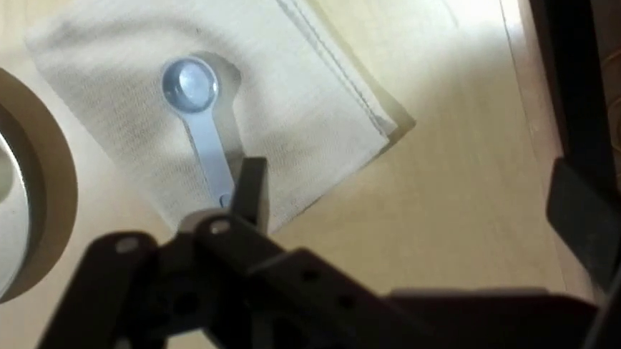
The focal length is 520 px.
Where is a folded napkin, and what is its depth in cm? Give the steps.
Position in the image: (296, 110)
Edges: (115, 162), (316, 6)
Size in pixels = sqrt((316 - 115)^2 + (162 - 6)^2) = 254 px
True size: about 19.1 cm
Distance = focal length * true size / size in pixels = 520 * 19.1 / 254 = 39.1 cm
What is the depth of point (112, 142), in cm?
39.5
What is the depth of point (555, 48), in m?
1.093
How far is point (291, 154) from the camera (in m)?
0.388
